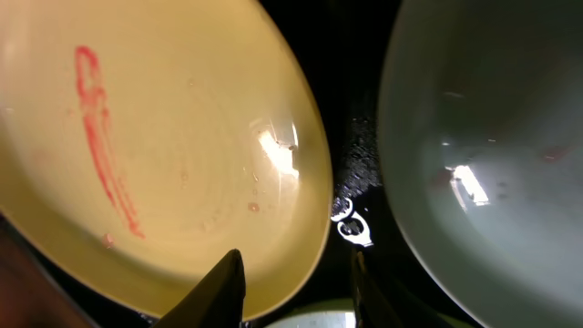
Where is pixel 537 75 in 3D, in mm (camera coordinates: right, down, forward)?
(71, -25, 84)

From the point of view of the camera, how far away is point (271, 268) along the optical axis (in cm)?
14.2

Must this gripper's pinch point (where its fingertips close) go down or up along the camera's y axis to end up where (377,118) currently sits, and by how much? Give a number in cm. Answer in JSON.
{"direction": "up", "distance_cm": 5.0}

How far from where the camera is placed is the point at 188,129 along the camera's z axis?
0.13 metres

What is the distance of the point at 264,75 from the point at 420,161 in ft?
0.20

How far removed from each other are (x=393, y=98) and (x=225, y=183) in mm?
79

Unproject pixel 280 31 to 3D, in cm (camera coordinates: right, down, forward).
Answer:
(-0.3, -4.4, 10.0)

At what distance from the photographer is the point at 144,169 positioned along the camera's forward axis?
14.5cm

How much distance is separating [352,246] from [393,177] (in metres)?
0.04

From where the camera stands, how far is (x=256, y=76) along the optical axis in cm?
10.6

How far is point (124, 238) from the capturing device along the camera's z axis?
171 mm

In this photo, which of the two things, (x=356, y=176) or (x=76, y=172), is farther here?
(x=76, y=172)

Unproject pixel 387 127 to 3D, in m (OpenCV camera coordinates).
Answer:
(0.034, -0.012, 0.100)

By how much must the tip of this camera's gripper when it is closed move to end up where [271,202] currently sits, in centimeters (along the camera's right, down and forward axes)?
(-0.8, -1.8, 3.3)

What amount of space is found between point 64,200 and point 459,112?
0.20 metres

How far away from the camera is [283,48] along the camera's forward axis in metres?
0.10

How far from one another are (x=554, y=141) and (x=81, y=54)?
17.8 centimetres

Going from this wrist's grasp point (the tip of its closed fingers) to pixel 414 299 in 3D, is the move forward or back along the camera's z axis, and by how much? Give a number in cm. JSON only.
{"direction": "back", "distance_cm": 3.4}

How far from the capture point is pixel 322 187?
11.2cm

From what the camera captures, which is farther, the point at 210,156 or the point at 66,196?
the point at 66,196

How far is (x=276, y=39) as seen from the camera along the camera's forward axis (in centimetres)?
9.7

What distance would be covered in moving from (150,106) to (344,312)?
0.413 feet

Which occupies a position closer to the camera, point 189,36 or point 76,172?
point 189,36

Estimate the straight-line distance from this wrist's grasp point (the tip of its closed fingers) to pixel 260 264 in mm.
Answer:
55

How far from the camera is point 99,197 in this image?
0.531 ft
